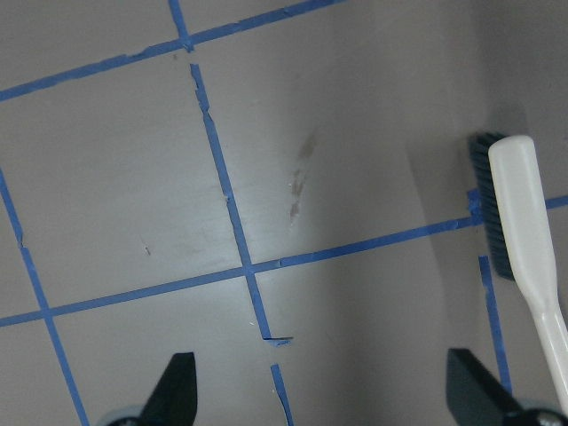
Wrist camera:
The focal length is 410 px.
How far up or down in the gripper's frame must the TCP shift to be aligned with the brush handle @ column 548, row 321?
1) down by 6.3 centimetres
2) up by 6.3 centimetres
1)

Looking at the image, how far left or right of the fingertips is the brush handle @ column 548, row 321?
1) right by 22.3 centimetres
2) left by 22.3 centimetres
1)

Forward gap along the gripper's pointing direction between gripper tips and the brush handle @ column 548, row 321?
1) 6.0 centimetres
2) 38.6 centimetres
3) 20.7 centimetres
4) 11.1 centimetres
3)

